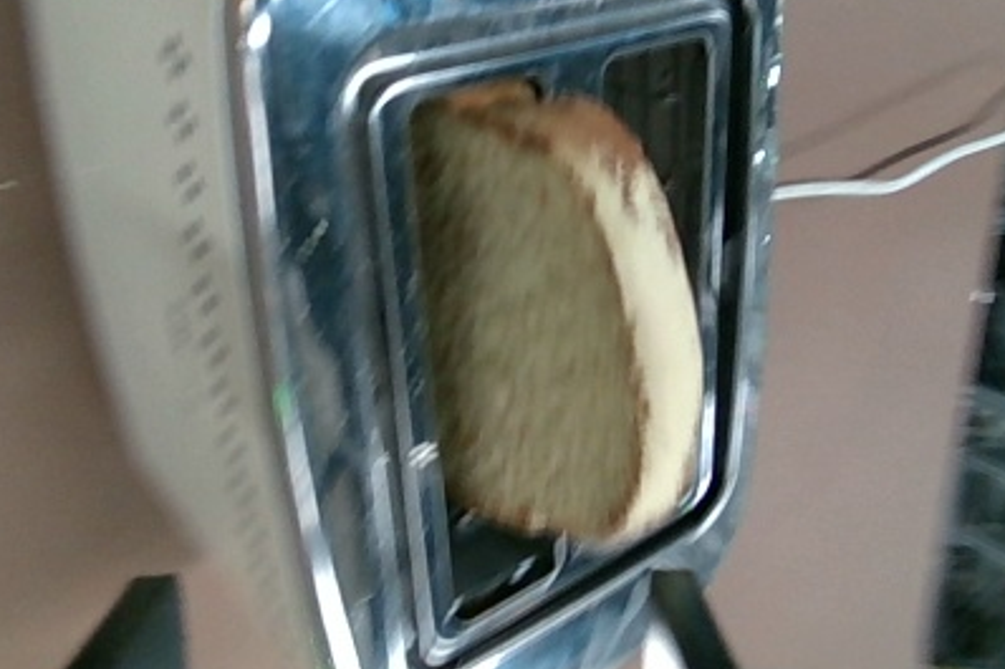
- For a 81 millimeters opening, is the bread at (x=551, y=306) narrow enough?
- Yes
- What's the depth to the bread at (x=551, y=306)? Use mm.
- 194 millimeters
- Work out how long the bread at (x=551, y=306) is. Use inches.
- 4.0 inches
